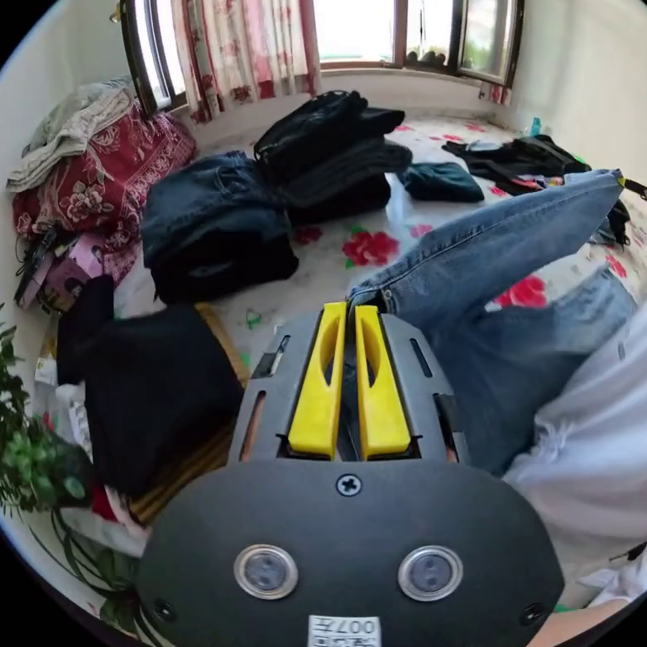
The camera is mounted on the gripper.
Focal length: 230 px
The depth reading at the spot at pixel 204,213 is 14.6 inches.
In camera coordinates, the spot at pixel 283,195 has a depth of 17.4 inches.
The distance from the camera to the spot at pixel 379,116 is 14.5 inches.
